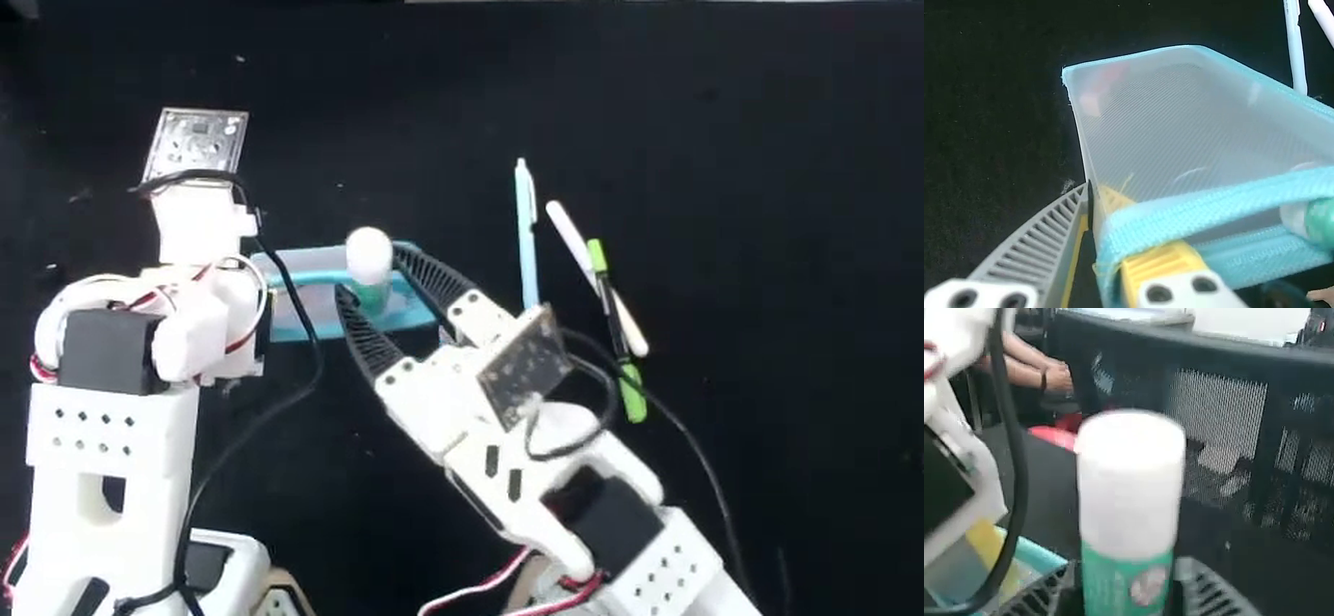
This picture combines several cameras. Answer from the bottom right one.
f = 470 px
1. Between the point at (1240, 546) and the glue stick at (1131, 559), which is at greater depth? Tell me briefly.
The point at (1240, 546) sits farther back.
2. How far apart are the point at (1300, 315) and the point at (1135, 568) in real space, point to point? (Unit: meters) Tell me briefly.
About 2.37 meters.
3. Need depth of the point at (1135, 568) from the camera. (Unit: meters) Tell me briefly.
It's about 0.10 meters away.
4. Which is the closer of the two, the point at (1202, 314) or the point at (1304, 439)? Tell me briefly.
The point at (1304, 439).
5. Checking: how far is the point at (1300, 315) from my camera right now? (Unit: meters) Tell me briefly.
Looks like 2.23 meters.
6. How far off is the point at (1223, 382) from whoever took this picture? (Unit: meters) Tell me briefly.
The point at (1223, 382) sits about 0.44 meters away.
7. Guess how far the point at (1303, 546) is from the lens. (Unit: meters) Tell me briefly.
0.46 meters from the camera.
